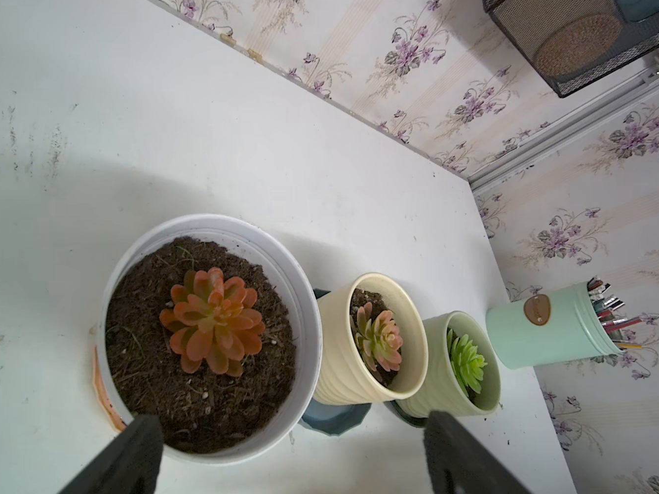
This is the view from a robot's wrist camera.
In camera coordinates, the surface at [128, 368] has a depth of 17 centimetres.
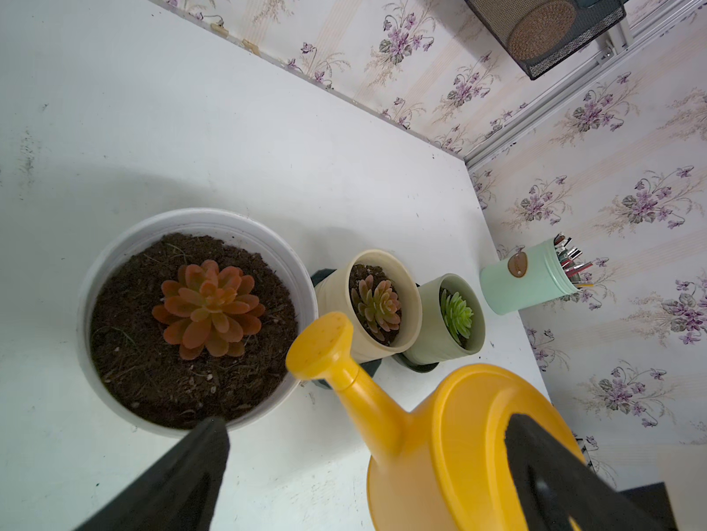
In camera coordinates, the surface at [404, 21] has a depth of 52 centimetres.
